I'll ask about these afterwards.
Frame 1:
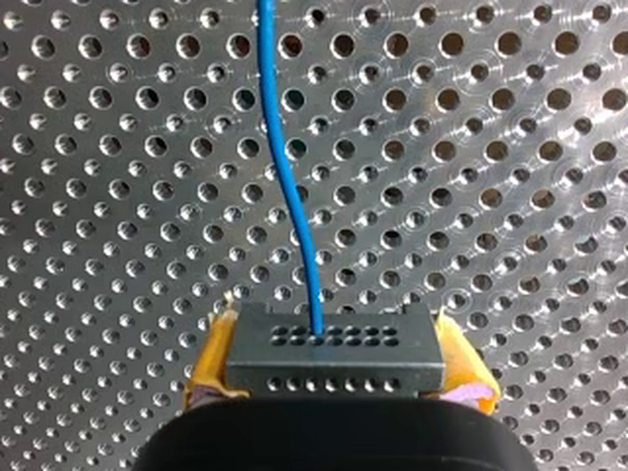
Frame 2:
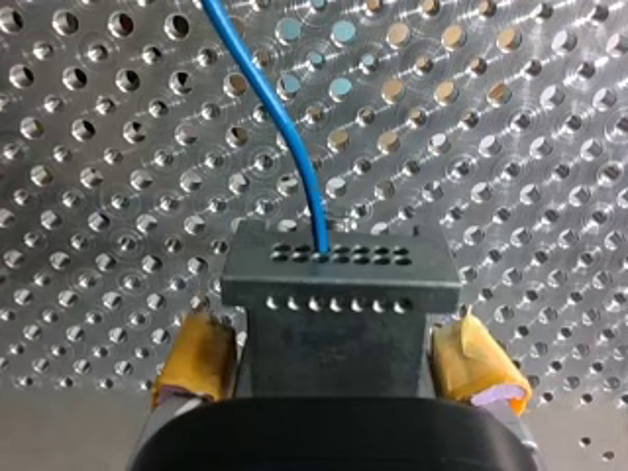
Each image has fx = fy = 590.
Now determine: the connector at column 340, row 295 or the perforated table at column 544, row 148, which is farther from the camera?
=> The perforated table
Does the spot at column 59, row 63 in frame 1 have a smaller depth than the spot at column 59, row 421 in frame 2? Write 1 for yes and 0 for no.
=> 1
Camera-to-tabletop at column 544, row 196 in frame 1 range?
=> Approximately 243 millimeters
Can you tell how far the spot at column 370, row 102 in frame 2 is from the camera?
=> Approximately 229 millimeters
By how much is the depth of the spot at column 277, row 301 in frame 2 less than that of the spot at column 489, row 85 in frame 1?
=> 111 millimeters
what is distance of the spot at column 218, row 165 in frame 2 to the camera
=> Approximately 243 millimeters
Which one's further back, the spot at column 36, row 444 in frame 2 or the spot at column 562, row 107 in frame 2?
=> The spot at column 36, row 444 in frame 2
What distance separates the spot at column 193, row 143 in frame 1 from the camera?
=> Approximately 251 millimeters
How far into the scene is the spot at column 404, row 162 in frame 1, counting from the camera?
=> Approximately 241 millimeters
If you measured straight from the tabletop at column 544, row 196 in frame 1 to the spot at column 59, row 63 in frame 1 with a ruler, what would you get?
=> Approximately 205 millimeters
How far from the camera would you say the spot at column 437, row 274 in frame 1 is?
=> Approximately 264 millimeters
